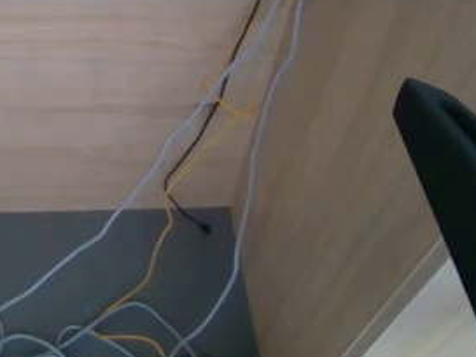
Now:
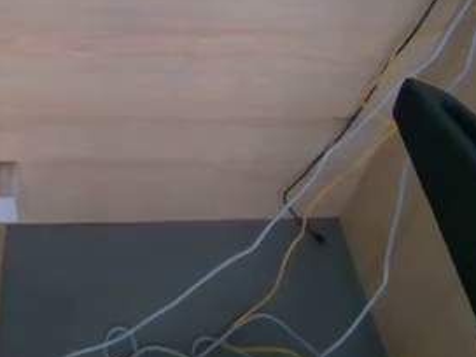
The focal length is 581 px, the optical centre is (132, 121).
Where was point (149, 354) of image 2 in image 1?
[14, 342]
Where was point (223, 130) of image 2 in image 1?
[84, 118]
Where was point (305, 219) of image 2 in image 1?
[192, 209]
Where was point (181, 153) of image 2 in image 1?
[47, 141]
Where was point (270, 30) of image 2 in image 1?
[102, 17]
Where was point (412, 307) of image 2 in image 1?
[272, 295]
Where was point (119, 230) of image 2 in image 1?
[2, 218]
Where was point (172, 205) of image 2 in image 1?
[54, 194]
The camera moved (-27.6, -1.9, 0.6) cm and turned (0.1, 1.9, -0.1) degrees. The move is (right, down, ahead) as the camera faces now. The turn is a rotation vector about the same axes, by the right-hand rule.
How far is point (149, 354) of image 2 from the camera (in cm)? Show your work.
Same point in image 1: (14, 342)
Lens distortion: small
Without the rotation = (14, 342) rotated by (-0.1, -1.9, 0.1) degrees = (-7, 345)
Parallax in x = -7 − 149 = -156 px
Pixels from centre = -7 − 132 = -139 px
Depth = (focal length × move right − pixels from centre × move ahead) / parallax = (581 × (-27.6) − (-139) × 0.6) / (-156) = (-16035.6 − (-83.4)) / (-156) = -15952.2 / (-156) = 102.3 cm
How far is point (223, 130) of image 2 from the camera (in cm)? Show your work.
Same point in image 1: (84, 118)
Lens distortion: small
Without the rotation = (84, 118) rotated by (-0.1, -1.9, 0.1) degrees = (65, 119)
Parallax in x = 65 − 223 = -158 px
Pixels from centre = 65 − 132 = -67 px
Depth = (focal length × move right − pixels from centre × move ahead) / parallax = (581 × (-27.6) − (-67) × 0.6) / (-158) = (-16035.6 − (-40.2)) / (-158) = -15995.4 / (-158) = 101.2 cm
